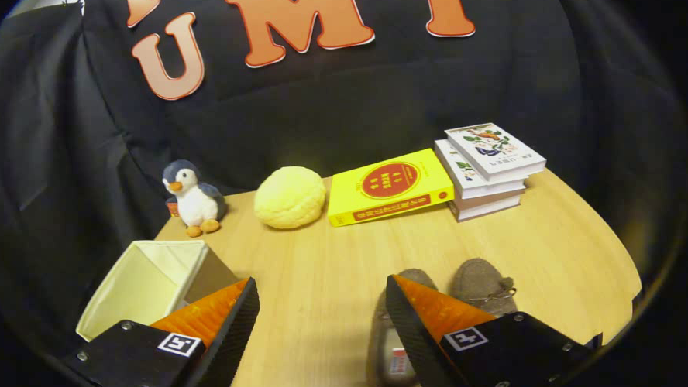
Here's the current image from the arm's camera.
### Estimate how far from the lens point x=253, y=211 is.
654 millimetres

### Say which is nearer to the lens: point x=442, y=133 or the wooden counter seen at x=314, y=291.
The wooden counter seen at x=314, y=291

### What distance separates the cream storage box seen at x=152, y=284 from the camera?
347 millimetres

